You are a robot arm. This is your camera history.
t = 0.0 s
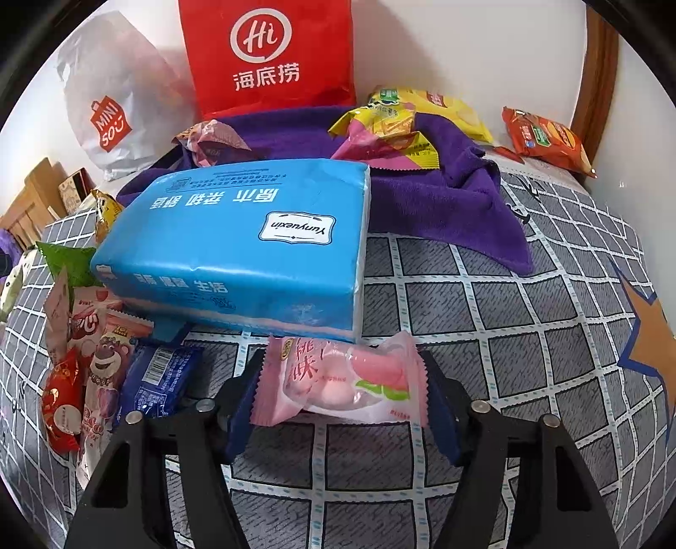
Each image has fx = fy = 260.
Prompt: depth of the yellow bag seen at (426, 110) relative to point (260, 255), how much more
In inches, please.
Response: ~7.4 inches

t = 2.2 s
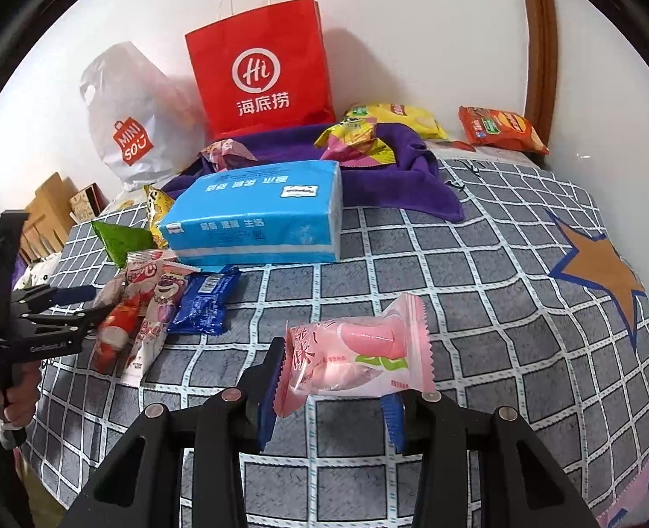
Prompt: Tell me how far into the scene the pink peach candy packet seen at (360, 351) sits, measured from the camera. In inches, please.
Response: ~3.7 inches

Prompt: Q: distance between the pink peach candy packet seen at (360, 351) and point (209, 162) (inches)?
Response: ~15.4 inches

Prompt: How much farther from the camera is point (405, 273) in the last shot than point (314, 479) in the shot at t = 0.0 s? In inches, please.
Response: 4.3 inches

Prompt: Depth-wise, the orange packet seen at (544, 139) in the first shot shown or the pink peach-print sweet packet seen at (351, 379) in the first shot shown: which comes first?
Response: the pink peach-print sweet packet

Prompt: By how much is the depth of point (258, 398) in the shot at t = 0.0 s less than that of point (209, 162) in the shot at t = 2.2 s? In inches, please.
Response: 11.1 inches

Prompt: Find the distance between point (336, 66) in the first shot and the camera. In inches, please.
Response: ~9.2 inches

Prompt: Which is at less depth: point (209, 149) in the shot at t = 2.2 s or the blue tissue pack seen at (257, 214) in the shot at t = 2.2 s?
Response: the blue tissue pack seen at (257, 214) in the shot at t = 2.2 s

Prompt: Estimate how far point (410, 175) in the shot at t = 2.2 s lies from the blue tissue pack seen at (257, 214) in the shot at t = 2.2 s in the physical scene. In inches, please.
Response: ~5.9 inches

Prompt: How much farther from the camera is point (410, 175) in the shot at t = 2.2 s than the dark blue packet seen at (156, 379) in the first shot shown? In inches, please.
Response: 5.4 inches

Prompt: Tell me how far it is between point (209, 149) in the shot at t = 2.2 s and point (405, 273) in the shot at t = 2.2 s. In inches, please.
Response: ~12.5 inches

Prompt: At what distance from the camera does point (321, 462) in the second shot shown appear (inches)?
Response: ~4.4 inches

